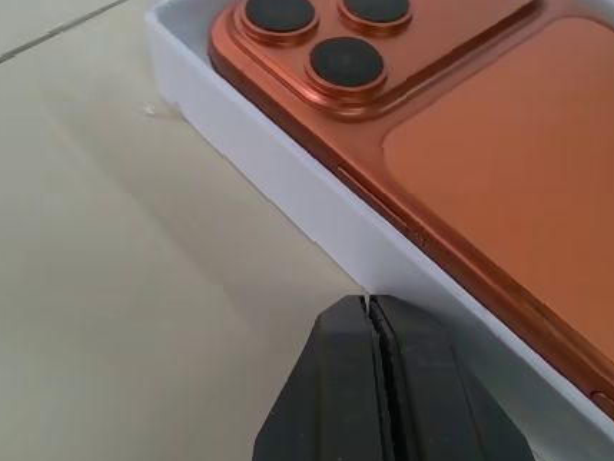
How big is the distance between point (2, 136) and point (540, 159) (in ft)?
0.346

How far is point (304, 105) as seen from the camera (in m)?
0.102

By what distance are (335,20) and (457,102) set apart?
0.029m

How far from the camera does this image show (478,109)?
106 mm

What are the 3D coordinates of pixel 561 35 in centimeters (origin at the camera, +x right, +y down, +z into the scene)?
(5.5, -4.2, 12.2)

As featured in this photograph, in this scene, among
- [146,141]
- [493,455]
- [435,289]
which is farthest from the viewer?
[146,141]

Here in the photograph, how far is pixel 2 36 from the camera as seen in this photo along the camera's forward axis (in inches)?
5.20

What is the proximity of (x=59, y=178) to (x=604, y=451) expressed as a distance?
10.7 cm

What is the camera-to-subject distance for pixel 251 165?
0.111m

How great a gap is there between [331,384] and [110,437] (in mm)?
42

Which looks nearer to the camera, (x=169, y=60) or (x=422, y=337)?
(x=422, y=337)

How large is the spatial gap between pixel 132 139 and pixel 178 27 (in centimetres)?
2.5

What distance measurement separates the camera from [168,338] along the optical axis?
97 millimetres

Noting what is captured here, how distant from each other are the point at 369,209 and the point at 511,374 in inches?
1.34

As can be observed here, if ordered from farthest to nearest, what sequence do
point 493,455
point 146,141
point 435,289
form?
1. point 146,141
2. point 435,289
3. point 493,455

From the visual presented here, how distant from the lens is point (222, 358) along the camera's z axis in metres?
0.096

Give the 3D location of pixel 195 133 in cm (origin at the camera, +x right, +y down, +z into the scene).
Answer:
(-2.4, -2.1, 12.2)

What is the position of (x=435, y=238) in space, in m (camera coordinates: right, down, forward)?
(0.020, 0.001, 0.089)

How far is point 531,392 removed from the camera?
0.275 ft

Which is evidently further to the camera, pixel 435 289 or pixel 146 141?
pixel 146 141

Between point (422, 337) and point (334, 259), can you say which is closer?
point (422, 337)

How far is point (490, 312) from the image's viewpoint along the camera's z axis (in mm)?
83

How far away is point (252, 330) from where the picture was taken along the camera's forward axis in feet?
0.328
